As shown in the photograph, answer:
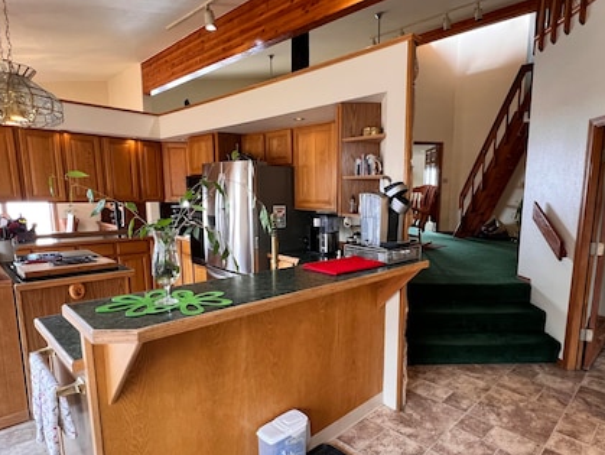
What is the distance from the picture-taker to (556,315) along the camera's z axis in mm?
3323

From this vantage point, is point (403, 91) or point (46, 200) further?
point (46, 200)

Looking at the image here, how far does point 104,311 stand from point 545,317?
3.79m

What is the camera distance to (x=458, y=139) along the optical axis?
26.2 ft

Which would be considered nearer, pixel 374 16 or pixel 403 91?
pixel 403 91

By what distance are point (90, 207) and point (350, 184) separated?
5.22 m

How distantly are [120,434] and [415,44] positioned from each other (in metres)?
2.64

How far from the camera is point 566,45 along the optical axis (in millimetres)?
3354

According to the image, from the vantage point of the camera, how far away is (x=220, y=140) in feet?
15.8

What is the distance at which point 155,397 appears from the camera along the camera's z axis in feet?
5.40

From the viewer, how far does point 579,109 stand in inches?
123

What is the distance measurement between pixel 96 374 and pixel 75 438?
492 millimetres

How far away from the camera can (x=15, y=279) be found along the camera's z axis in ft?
9.51

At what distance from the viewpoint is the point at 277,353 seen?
2060mm

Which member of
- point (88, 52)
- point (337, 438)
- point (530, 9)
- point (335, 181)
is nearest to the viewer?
point (337, 438)

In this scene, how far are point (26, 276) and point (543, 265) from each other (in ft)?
14.2

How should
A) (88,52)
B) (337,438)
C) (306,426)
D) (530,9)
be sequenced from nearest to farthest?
(306,426) → (337,438) → (530,9) → (88,52)

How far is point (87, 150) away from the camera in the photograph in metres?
5.54

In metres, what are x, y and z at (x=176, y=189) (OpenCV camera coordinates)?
(-1.76, -0.52, 5.93)

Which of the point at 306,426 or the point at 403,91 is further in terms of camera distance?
the point at 403,91

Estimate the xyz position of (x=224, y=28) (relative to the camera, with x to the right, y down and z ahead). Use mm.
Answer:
(-809, -2193, 4579)

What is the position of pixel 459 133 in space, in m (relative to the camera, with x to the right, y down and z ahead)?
(3.44, -2.01, 7.95)

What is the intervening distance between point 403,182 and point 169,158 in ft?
14.4
